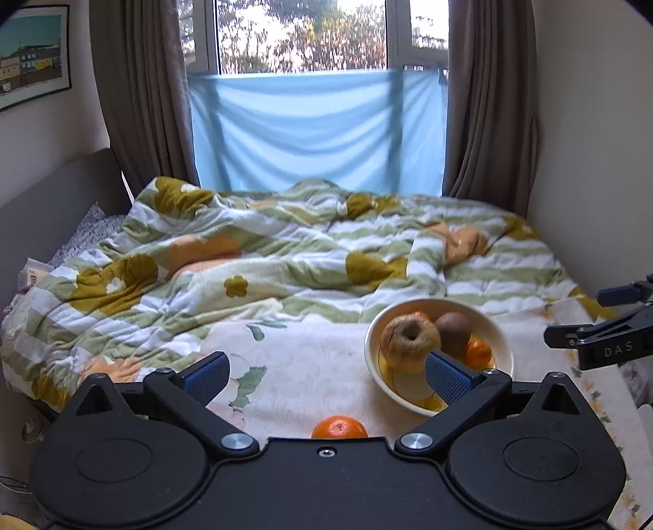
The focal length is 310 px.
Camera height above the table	30.6 cm
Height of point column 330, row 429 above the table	3.9 cm
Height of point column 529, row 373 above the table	0.0 cm
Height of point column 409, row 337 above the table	5.7 cm
